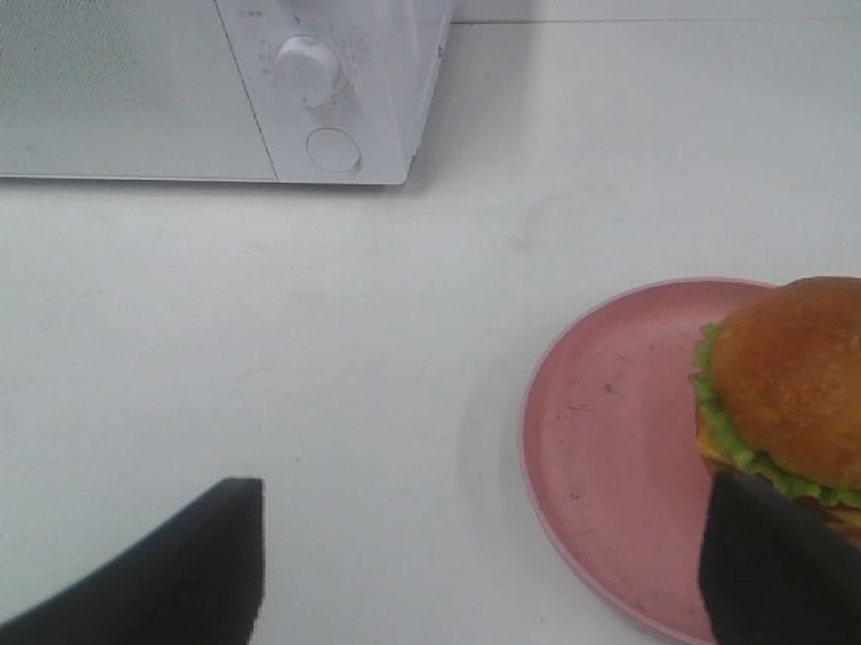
Input: find the forward offset of the burger from the fingertips along the gripper's pointing direction
I need it in centimeters.
Output: around 17.2 centimetres
Input: Am I, at my fingertips, closer than 10 centimetres to the round pink plate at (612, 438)? Reply YES or NO.
Output: NO
Input: What left-right shift would put the TCP in line with the burger, in centimeters?
Output: right: 14.5 centimetres
